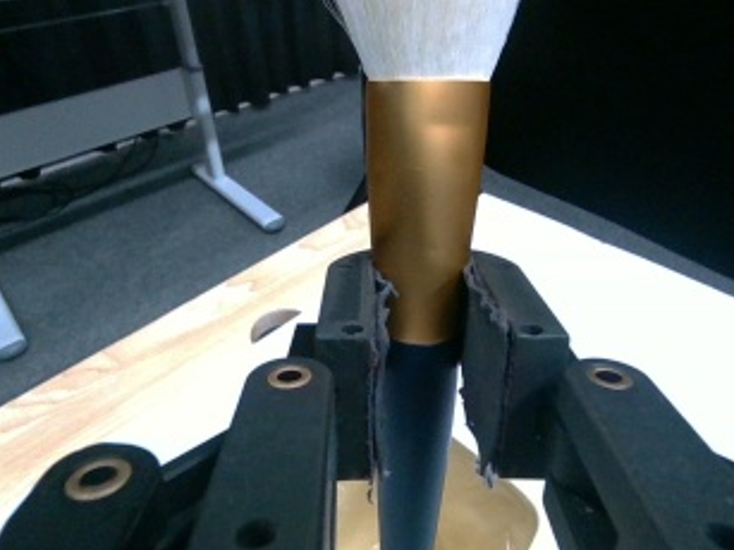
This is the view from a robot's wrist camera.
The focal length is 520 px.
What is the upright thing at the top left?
It is a grey metal leg with a foot resting on the floor.
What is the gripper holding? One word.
Brush
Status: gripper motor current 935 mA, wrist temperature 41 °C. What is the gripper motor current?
The gripper motor current is 935 mA.
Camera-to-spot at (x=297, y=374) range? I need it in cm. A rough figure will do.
The camera is 7 cm from the spot at (x=297, y=374).
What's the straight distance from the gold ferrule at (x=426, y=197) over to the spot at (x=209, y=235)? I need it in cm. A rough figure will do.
The distance is about 160 cm.
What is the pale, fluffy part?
The brush's bristles
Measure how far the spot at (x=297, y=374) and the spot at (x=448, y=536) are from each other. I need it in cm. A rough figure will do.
Estimated: 19 cm.
